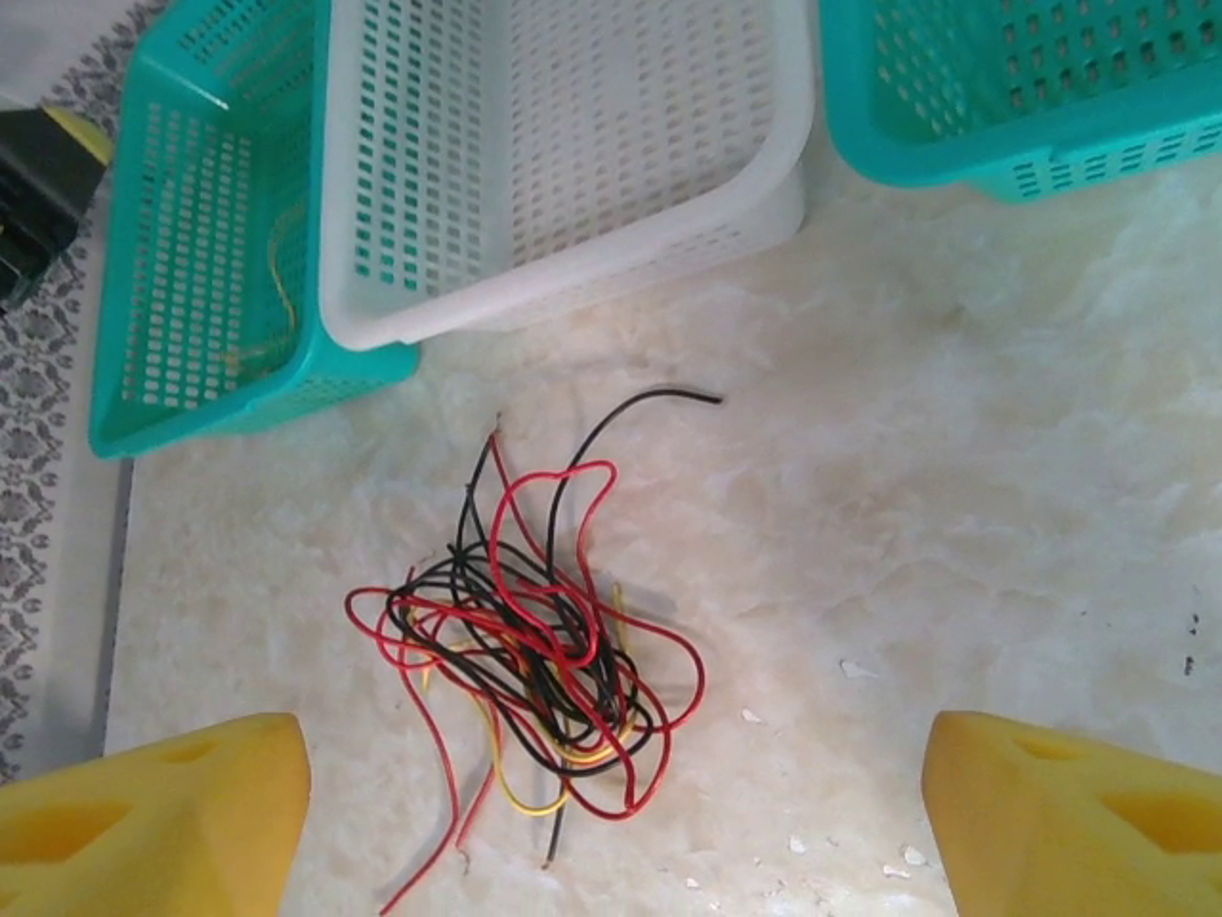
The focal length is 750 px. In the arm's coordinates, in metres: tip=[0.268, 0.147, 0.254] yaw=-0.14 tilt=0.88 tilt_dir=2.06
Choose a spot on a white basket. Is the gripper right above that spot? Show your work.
White basket: pixel (537, 157)
Going straight down, the gripper lands at: (973, 672)
Offset right in the picture ≈ -0.211 m
Offset up in the picture ≈ 0.299 m
Picture right, in the arm's axes = (cos(yaw), sin(yaw)) = (cos(-0.14), sin(-0.14)) = (0.990, -0.140)
Picture up, in the arm's axes = (-sin(yaw), cos(yaw)) = (0.140, 0.990)
Move = offset right × picture right + offset up × picture up = -0.211 × (0.990, -0.140) + 0.299 × (0.140, 0.990) = (-0.167, 0.326) m
Target = tip + move = (0.268, 0.147) + (-0.167, 0.326) = (0.101, 0.473) m
Distance to move = √((-0.167)² + 0.326²) = 0.366 m
Lined up (within 0.02 m)? 0.366 ≥ 0.02, so no
